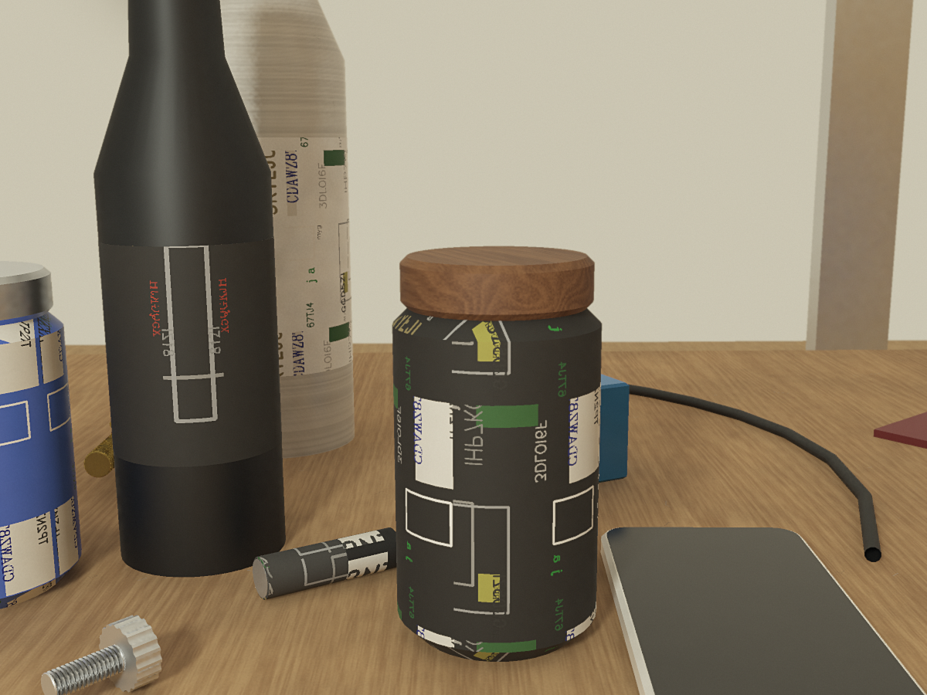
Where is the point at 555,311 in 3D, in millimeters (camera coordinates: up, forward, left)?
(10, 287, -25)

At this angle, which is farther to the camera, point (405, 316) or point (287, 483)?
point (287, 483)

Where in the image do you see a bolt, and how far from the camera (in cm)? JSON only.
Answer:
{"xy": [114, 660], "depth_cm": 28.5}

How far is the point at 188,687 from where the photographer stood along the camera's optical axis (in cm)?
29.2

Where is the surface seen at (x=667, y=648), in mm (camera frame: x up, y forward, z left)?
(-85, 296, -57)

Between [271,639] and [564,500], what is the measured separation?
0.101m

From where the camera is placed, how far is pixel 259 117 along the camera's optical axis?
47.1cm

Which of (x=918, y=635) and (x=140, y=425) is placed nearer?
(x=918, y=635)

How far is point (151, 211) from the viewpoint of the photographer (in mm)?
342

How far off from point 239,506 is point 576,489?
0.131 meters

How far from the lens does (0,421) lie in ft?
1.075

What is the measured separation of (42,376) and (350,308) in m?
0.202

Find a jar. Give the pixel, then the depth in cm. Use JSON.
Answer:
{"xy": [497, 449], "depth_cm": 28.7}

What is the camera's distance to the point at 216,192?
13.61 inches

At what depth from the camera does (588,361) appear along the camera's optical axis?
0.296 m

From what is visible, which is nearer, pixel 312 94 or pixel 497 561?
pixel 497 561

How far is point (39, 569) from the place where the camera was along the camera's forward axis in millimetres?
344

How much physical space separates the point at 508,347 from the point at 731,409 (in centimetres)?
31.7

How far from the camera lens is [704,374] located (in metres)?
0.677
